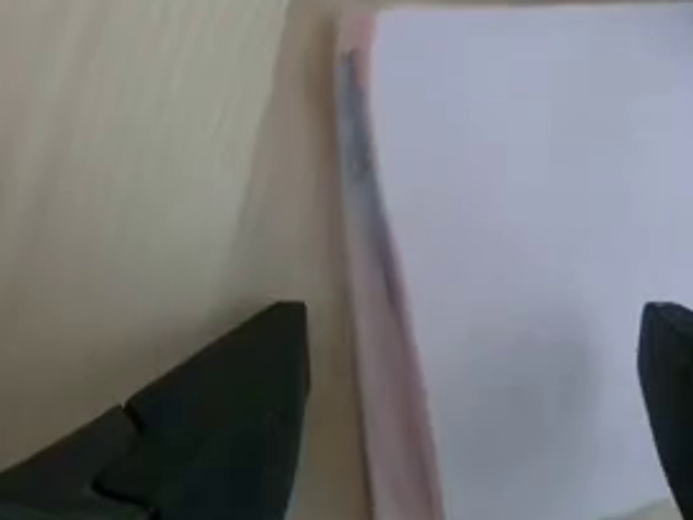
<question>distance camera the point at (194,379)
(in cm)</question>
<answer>8.4</answer>
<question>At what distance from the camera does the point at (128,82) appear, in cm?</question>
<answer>10.0</answer>
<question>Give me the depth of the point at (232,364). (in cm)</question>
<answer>8.8</answer>
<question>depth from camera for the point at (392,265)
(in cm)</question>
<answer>11.3</answer>
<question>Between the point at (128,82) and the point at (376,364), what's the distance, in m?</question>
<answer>0.049</answer>
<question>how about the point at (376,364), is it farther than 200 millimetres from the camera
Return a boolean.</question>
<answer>false</answer>
